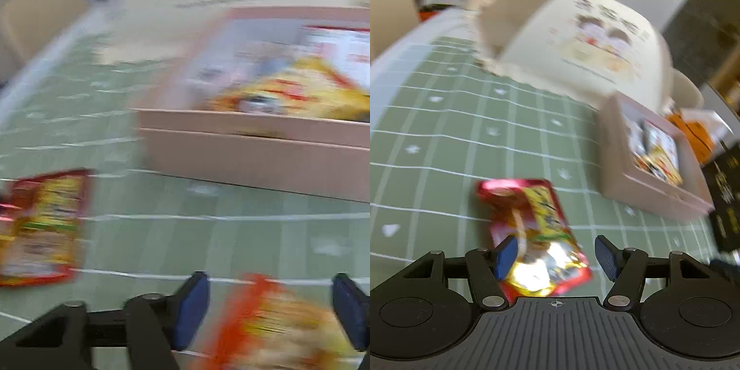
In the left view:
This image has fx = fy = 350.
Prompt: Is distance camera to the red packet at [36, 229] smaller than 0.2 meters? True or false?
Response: False.

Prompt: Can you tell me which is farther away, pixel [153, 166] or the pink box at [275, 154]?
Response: Pixel [153, 166].

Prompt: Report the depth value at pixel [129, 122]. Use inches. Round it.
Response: 15 inches.

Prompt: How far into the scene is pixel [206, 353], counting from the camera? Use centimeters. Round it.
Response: 19 centimeters.

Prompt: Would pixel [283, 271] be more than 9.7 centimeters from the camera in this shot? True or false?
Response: True.

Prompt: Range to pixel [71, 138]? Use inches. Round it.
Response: 16 inches.

